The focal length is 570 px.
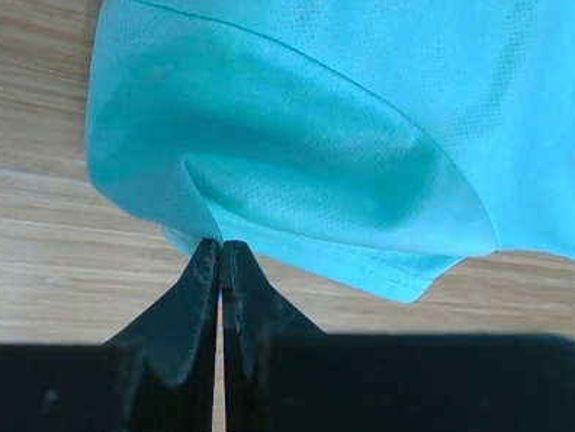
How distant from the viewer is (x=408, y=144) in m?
0.191

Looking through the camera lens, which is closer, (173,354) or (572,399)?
(572,399)

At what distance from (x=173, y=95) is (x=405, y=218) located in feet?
0.301

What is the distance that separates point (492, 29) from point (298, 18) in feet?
0.211

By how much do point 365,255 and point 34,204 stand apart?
11.6 centimetres

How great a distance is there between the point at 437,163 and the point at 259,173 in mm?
66

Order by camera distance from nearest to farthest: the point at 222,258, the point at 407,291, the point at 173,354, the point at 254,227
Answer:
the point at 173,354
the point at 222,258
the point at 254,227
the point at 407,291

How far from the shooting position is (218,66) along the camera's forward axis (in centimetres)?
15.1

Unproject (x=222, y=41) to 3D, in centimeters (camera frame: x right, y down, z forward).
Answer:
(-1.7, -4.6, 14.8)

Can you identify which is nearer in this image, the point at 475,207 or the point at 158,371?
the point at 158,371

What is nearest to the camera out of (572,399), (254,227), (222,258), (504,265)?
(572,399)

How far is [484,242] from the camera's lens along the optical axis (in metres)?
0.224

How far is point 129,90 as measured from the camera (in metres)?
0.148

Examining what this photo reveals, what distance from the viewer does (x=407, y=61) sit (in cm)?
17.1

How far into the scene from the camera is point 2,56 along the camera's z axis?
13.5 centimetres

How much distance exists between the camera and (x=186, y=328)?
8.6 cm

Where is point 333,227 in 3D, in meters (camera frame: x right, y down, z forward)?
(0.015, 0.004, 0.189)

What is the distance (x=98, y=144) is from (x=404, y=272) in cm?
12.9

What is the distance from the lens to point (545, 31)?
18.1cm

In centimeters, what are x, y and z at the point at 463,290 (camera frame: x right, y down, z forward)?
(8.2, 3.4, 27.8)

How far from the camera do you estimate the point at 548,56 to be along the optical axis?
187 millimetres

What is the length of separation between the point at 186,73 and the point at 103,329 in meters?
0.110

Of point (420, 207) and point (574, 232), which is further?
point (574, 232)
